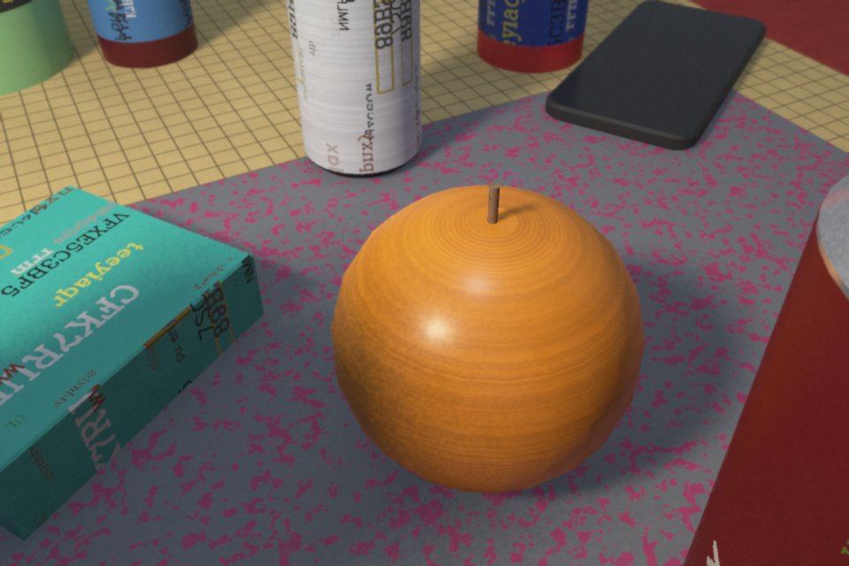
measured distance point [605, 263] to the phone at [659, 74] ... 24.5 cm.
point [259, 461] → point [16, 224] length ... 12.5 cm.
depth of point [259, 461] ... 23.3 cm.
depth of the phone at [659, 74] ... 40.3 cm.
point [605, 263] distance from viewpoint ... 19.3 cm.
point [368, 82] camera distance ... 31.4 cm.
